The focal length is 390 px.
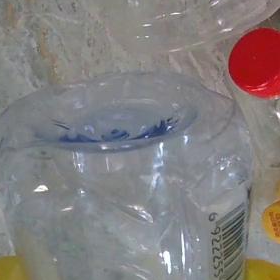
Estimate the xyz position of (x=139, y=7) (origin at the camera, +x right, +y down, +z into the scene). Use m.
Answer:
(0.000, -0.058, 0.171)

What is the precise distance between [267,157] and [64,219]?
10.37 inches

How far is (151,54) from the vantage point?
186 mm

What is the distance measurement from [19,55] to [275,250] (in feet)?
1.128

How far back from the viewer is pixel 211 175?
0.073m

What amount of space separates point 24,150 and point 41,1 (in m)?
0.088

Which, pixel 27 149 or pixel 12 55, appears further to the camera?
pixel 12 55

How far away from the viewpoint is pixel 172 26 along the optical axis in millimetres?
188

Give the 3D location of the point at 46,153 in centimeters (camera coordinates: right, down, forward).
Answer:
(-1.6, 0.2, 6.9)

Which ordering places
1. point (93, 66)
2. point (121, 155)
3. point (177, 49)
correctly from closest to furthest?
point (121, 155)
point (93, 66)
point (177, 49)

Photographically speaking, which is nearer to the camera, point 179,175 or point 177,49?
point 179,175

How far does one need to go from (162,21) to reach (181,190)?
130 millimetres

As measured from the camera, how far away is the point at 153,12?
177 millimetres

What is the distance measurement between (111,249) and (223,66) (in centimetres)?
17.7

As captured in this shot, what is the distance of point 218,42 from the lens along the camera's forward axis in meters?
0.217

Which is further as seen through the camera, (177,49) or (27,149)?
(177,49)

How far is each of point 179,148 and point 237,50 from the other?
0.443 ft

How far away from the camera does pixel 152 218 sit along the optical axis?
0.231 feet

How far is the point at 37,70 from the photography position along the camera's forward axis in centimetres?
14.9

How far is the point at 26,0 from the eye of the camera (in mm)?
136

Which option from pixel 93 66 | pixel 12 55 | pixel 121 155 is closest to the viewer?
pixel 121 155

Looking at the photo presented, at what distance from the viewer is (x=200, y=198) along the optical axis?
70mm

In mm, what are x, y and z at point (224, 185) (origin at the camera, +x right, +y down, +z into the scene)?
(15, 8, 72)
